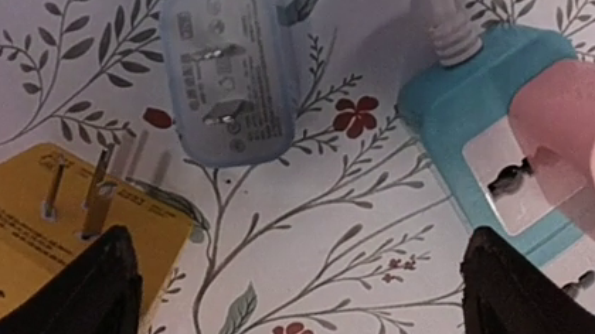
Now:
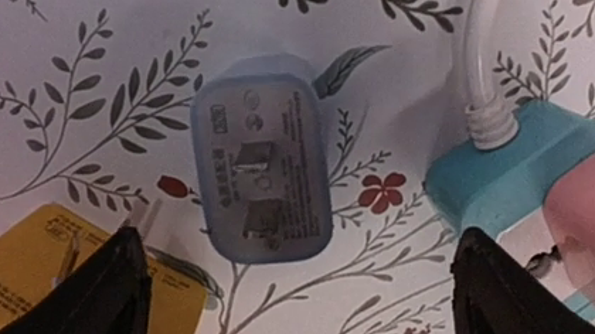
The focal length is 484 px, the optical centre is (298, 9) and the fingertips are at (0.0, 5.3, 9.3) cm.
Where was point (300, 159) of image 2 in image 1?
[259, 59]
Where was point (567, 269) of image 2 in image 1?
[540, 184]
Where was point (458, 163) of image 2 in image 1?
[427, 82]
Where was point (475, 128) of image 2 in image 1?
[439, 45]
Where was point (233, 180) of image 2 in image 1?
[199, 83]
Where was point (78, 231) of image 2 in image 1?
[70, 166]
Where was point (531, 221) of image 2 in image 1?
[497, 131]
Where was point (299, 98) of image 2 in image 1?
[256, 2]
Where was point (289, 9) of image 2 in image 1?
out of view
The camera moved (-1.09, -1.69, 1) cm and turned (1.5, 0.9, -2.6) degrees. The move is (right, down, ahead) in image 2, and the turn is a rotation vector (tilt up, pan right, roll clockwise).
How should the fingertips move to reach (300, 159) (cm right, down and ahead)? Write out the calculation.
Same point in image 1: (259, 59)
Lens distortion: small
With the camera's turn undone = (259, 59) rotated by (-1.5, -0.9, 2.6) degrees = (249, 70)
Parallax in y = 70 − 159 = -89 px
Pixels from centre = 70 − 9 = 61 px
Depth = (focal length × move down − pixels from centre × move ahead) / parallax = (484 × (-1.69) − 61 × 1) / (-89) = (-817.96 − 61) / (-89) = -878.96 / (-89) = 9.9 cm
Right of the camera = (x − centre x) × depth / focal length = (300 − 298) × 9.9 / 484 = 0.0 cm
Down from the camera = (y − centre y) × depth / focal length = (159 − 9) × 9.9 / 484 = 3.1 cm
Offset = (right, down, depth) − fingertips = (0.0, 3.1, 9.9) − (0.0, 5.3, 9.3) = (0.0, -2.2, 0.6) cm
Between the fingers? maybe
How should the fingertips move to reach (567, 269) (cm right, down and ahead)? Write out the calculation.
Same point in image 1: (540, 184)
Lens distortion: too large to triangulate
Estimated depth ≈ 10.3 cm
Right of the camera ≈ 7.2 cm
Down from the camera ≈ 7.0 cm
Offset = (right, down, depth) − fingertips = (7.2, 7.0, 10.3) − (0.0, 5.3, 9.3) = (7.2, 1.7, 1.0) cm
Between the fingers? no
